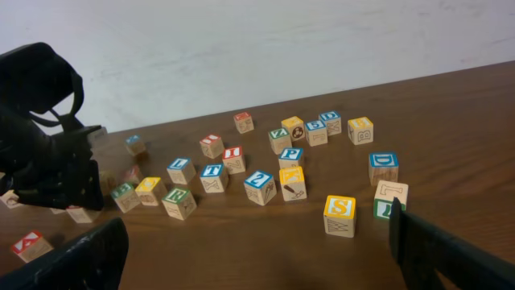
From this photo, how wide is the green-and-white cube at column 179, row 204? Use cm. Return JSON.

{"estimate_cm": 4.3}

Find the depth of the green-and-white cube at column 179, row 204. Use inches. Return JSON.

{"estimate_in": 13.4}

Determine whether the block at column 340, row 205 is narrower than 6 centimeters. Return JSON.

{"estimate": true}

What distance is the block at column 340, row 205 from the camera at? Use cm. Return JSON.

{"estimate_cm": 27.8}

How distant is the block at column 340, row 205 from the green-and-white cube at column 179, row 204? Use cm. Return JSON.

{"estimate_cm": 20.0}

